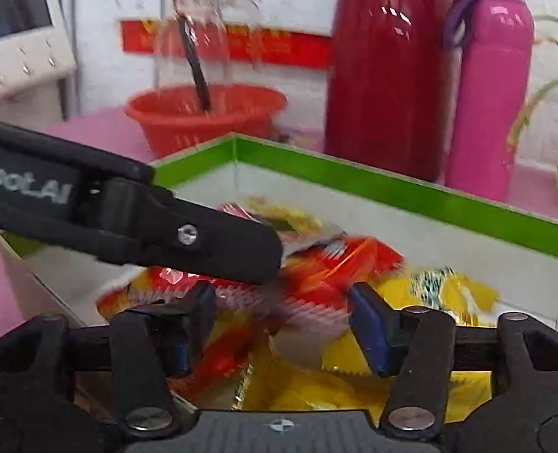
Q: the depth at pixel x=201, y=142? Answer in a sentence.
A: Pixel x=201, y=142 is at a depth of 17.5 inches.
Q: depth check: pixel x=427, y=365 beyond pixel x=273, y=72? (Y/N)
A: N
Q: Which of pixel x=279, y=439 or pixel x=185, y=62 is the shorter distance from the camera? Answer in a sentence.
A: Of pixel x=279, y=439 and pixel x=185, y=62, nearest the camera position is pixel x=279, y=439.
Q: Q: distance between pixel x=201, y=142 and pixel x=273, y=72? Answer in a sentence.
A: The distance separating pixel x=201, y=142 and pixel x=273, y=72 is roughly 7.2 inches.
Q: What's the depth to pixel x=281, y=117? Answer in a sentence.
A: The depth of pixel x=281, y=117 is 23.3 inches.
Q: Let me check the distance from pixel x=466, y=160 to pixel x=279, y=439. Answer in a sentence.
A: A string stretched from pixel x=466, y=160 to pixel x=279, y=439 would measure 14.3 inches.
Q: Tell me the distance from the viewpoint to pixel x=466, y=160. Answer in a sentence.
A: Pixel x=466, y=160 sits 14.5 inches from the camera.
